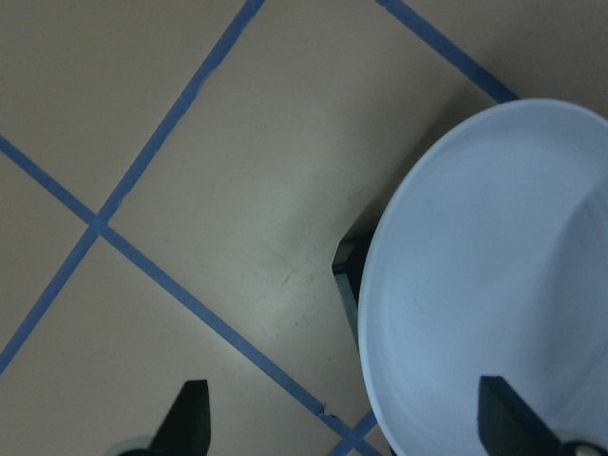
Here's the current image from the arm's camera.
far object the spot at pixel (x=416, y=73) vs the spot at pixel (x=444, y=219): spot at pixel (x=416, y=73)
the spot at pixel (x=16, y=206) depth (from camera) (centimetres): 31.8
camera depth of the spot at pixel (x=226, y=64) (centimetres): 28.4
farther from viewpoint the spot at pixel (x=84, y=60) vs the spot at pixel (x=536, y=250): spot at pixel (x=84, y=60)
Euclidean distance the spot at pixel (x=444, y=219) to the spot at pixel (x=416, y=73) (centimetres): 10.0
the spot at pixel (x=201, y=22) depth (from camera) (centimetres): 28.2
